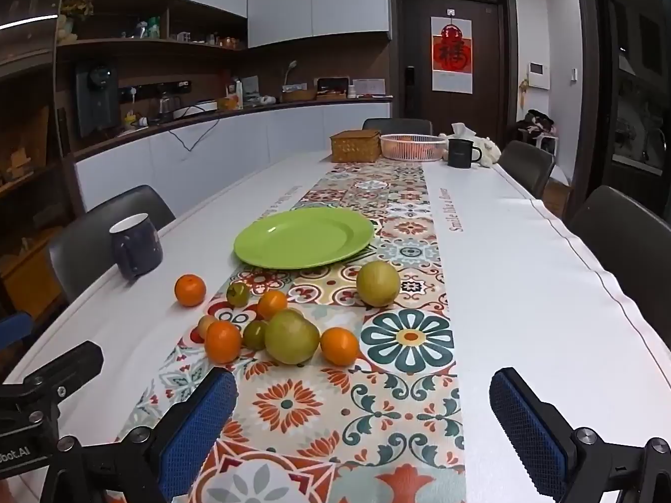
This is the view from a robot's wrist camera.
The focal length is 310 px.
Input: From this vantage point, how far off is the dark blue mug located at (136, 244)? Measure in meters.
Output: It's 0.391 m away.
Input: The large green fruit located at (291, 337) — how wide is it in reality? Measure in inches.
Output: The large green fruit located at (291, 337): about 1.9 in.
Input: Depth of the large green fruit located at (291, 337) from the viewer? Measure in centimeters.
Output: Estimated at 25.1 cm.
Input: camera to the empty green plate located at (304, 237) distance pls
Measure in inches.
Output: Roughly 19.4 in.
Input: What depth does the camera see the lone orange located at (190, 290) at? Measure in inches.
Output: About 13.0 in.
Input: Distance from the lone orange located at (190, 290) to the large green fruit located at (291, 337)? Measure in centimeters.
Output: The distance is about 17.3 cm.
